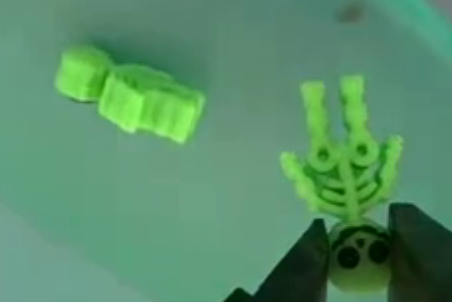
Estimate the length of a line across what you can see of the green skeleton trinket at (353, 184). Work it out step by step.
True size: about 1.7 cm
Edge pixels: (288, 178), (394, 188)
Apparent size = sqrt((394 - 288)^2 + (188 - 178)^2) = 106 px
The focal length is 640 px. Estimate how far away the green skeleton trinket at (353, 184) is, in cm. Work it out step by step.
Depth = focal length * true size / apparent size = 640 * 1.7 / 106 = 10.3 cm
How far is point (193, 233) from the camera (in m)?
0.177
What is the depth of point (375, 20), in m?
0.153
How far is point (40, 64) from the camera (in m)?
0.156
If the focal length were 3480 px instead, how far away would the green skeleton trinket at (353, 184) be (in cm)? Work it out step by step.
Depth = focal length * true size / apparent size = 3480 * 1.7 / 106 = 55.8 cm
